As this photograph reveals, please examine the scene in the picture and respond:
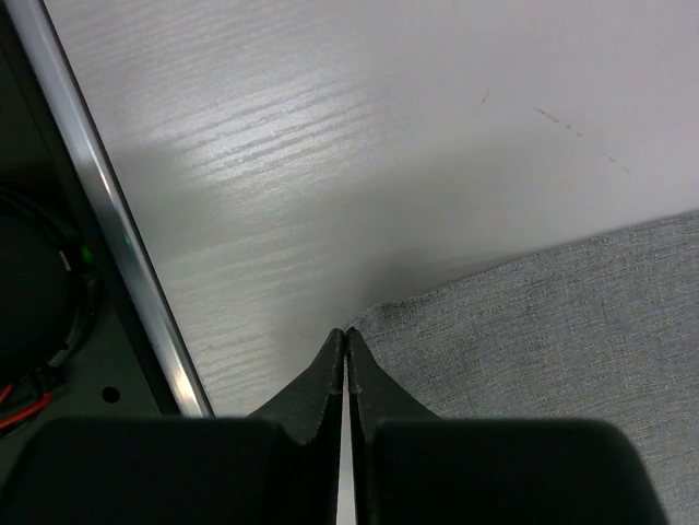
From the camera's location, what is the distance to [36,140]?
14.1 centimetres

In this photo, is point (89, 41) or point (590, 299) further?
point (590, 299)

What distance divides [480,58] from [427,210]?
56 millimetres

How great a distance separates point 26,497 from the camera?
30mm

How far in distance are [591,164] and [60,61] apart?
192mm

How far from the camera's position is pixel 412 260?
6.41 inches

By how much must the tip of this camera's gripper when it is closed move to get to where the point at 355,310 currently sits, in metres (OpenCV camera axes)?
(0.005, -0.003, 0.017)

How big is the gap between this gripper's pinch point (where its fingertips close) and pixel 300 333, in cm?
2.6

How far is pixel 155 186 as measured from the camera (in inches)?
6.06

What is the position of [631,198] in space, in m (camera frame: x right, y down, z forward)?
(0.108, -0.025, 0.161)

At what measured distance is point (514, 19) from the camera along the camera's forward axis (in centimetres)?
14.6

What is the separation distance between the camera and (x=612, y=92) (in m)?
0.152

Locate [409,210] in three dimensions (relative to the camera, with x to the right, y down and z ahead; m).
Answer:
(0.023, -0.020, 0.159)

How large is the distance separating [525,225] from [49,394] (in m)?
0.187

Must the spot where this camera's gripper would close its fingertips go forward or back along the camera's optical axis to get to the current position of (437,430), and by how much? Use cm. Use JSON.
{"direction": "back", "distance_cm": 11.4}

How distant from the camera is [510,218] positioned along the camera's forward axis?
6.33 inches

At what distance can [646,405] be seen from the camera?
178 millimetres

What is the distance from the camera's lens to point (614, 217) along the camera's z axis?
0.162 meters

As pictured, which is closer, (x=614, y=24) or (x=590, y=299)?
(x=614, y=24)

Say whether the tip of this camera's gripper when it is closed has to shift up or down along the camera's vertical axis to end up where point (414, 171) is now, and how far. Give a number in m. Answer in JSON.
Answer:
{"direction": "up", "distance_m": 0.054}

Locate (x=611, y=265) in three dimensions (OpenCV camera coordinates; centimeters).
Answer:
(10.3, 0.1, 16.5)

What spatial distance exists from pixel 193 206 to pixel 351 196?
0.189 ft

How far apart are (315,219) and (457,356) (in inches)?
3.08
